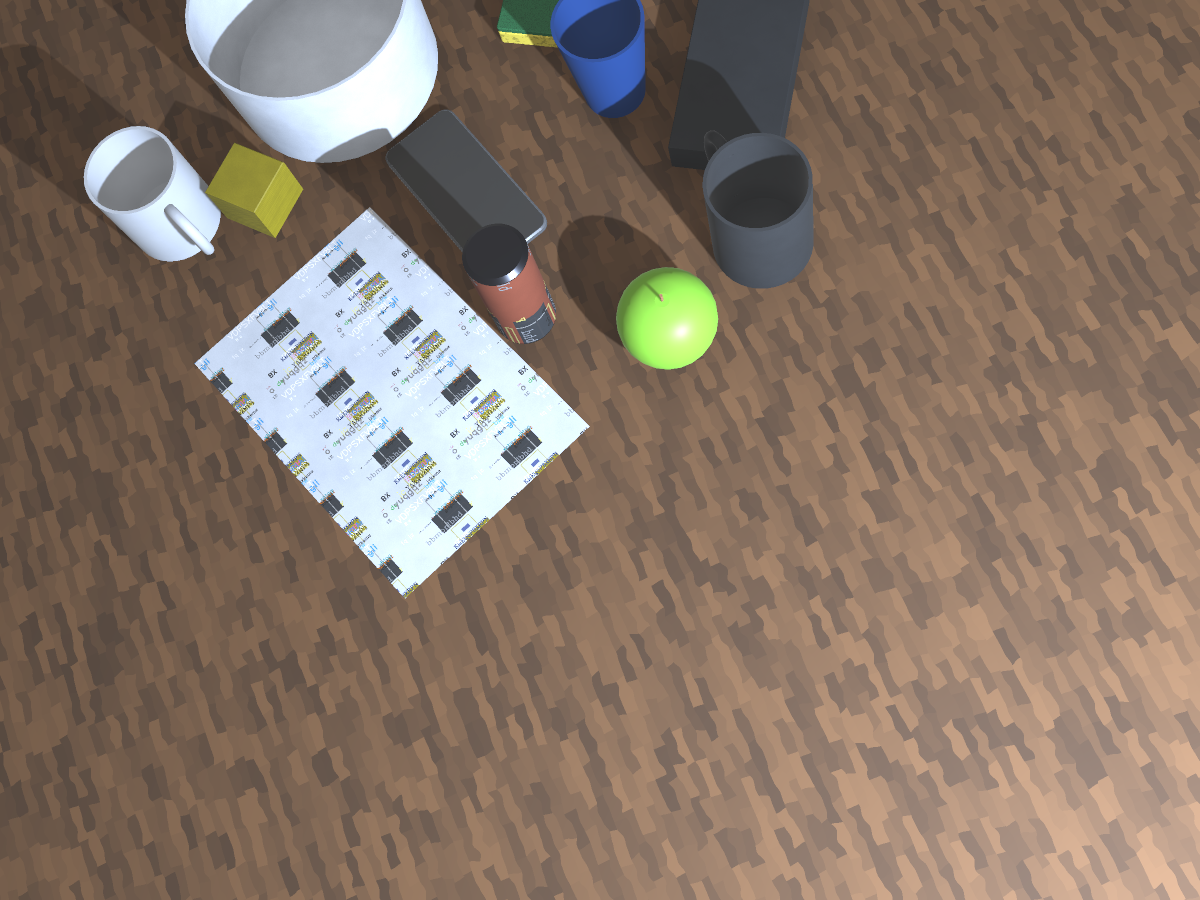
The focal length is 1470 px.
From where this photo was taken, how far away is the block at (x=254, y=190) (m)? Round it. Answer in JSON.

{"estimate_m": 1.3}

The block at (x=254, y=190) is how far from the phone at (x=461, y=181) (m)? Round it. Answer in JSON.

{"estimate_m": 0.2}

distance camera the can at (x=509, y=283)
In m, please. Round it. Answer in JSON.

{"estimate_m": 1.1}

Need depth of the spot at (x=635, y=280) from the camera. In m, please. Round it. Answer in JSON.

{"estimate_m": 1.2}

